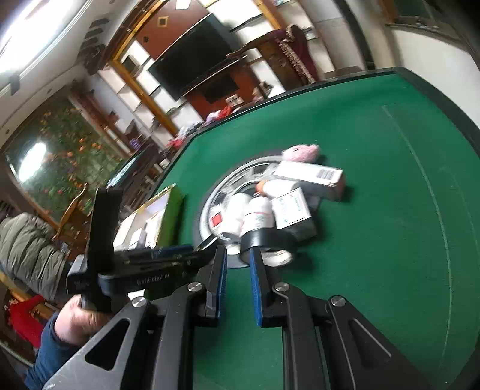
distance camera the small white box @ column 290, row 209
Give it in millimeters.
approximately 183 mm
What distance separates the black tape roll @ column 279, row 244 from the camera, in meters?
approximately 0.167 m
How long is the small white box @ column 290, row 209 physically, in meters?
approximately 0.053 m
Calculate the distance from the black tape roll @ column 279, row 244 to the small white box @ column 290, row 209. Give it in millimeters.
approximately 39 mm
